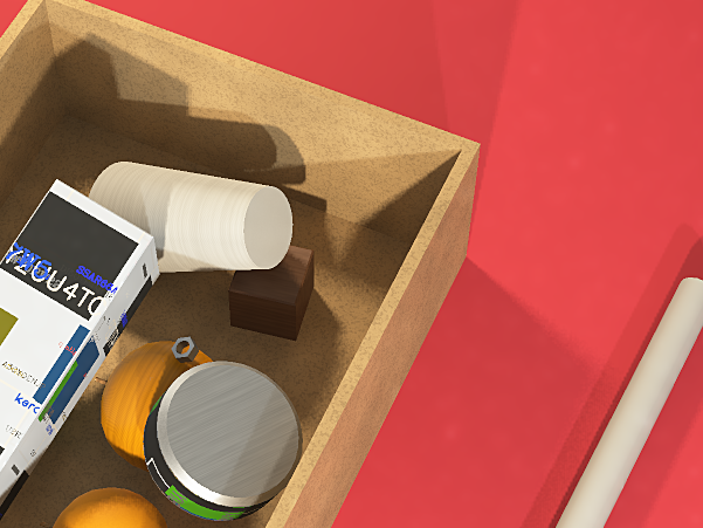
Q: Please tell me the depth of the block located at <274, 295> as seen from the camera.
A. 603 mm
B. 321 mm
C. 2128 mm
D. 1133 mm
A: D. 1133 mm
Q: Please tell me the depth of the nut located at <180, 347> as seen from the camera.
A. 1069 mm
B. 718 mm
A: A. 1069 mm
Q: Please tell me the depth of the cup located at <199, 217> as seen from the camera.
A. 2401 mm
B. 1107 mm
C. 5205 mm
A: B. 1107 mm
Q: Please tell me the depth of the can located at <222, 440> as seen from the camera.
A. 1016 mm
B. 1671 mm
C. 4518 mm
D. 2747 mm
A: A. 1016 mm
Q: Please tell me the depth of pixel <248, 120> as seen from the camera.
A. 1176 mm
B. 2182 mm
A: A. 1176 mm
